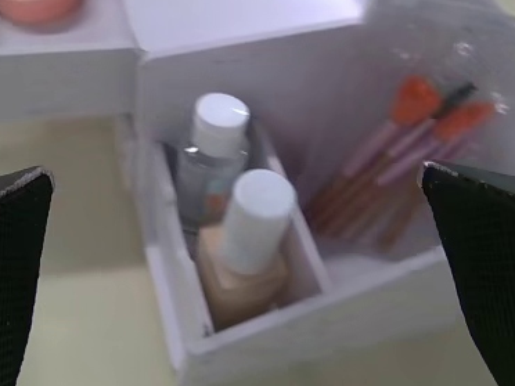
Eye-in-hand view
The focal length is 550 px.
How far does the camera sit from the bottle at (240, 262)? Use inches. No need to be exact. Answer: Around 9 inches.
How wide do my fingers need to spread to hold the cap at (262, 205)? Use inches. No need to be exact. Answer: About 1 inch, judging by the image.
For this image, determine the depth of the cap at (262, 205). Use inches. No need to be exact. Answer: 8 inches, roughly.
